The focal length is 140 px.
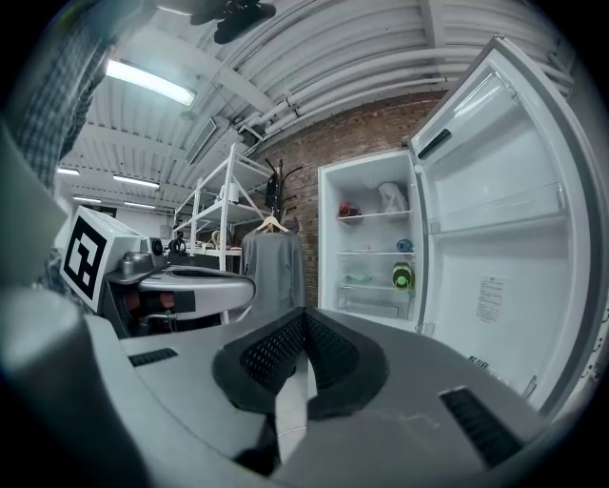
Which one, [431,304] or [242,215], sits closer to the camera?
[431,304]

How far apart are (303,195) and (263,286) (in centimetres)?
100.4

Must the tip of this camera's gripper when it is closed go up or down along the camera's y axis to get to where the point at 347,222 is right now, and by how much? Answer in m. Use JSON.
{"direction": "up", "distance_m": 0.175}

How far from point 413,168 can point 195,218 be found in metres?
2.19

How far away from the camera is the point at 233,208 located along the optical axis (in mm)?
1324

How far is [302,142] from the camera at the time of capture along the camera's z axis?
5.089ft

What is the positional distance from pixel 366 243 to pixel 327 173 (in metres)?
0.55

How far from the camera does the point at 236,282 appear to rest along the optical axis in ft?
0.42

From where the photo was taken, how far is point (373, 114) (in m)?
1.07

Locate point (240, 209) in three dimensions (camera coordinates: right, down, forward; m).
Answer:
(-0.655, -0.319, 1.361)

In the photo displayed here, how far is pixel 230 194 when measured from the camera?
125.6cm

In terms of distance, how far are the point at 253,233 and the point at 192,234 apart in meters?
1.27

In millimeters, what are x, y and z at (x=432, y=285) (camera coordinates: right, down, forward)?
(400, 141, 353)

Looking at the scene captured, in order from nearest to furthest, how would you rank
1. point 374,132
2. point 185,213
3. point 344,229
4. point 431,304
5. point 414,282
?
point 431,304, point 414,282, point 344,229, point 374,132, point 185,213

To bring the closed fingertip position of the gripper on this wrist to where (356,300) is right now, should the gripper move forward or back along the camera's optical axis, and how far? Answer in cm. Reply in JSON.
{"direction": "forward", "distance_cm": 56.9}

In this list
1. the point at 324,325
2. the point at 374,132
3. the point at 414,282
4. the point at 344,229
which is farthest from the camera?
the point at 374,132

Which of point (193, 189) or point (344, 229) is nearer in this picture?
point (344, 229)

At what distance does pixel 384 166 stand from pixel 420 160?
0.27 m

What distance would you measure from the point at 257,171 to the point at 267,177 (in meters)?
0.18

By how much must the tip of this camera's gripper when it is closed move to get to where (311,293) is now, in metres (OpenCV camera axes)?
(0.069, 0.449, 1.225)

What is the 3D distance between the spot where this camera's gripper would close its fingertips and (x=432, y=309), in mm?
500

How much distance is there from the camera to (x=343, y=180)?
0.77 m

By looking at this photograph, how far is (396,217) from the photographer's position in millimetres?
766

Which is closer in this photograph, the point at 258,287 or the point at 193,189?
the point at 258,287

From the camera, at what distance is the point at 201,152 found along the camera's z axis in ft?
6.37

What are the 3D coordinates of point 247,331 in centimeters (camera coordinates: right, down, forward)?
(-3.0, 4.7, 6.4)

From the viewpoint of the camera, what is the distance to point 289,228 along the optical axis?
1001mm
